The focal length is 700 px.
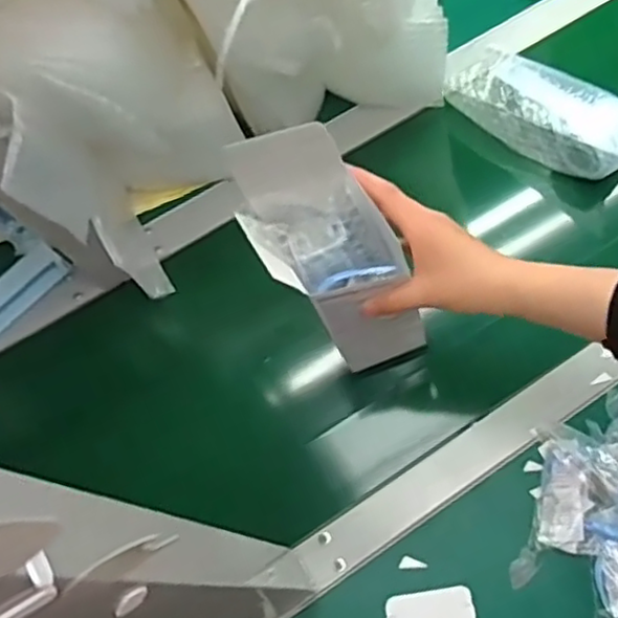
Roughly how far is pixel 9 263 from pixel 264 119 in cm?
28.2

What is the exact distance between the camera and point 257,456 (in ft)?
2.922

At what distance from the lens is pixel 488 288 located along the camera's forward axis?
1.489 feet

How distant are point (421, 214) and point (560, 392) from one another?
0.758 ft

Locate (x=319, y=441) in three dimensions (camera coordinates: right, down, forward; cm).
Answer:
(2.1, 17.0, 90.7)

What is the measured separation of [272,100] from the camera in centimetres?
68.7

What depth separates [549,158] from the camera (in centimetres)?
66.1

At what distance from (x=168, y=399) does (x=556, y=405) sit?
474mm

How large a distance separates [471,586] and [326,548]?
0.395 ft

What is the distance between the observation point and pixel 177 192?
72.8cm

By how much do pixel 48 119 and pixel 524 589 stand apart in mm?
492

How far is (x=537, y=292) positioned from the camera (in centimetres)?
44.0

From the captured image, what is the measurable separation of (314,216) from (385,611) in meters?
0.313

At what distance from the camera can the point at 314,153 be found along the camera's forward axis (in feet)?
1.476

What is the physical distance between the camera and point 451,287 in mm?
463

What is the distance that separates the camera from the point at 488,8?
0.778 m

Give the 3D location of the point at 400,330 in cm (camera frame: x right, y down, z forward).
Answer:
(8.3, 1.9, 60.2)

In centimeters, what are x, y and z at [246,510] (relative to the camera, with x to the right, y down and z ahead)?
(-6.9, 24.8, 88.8)
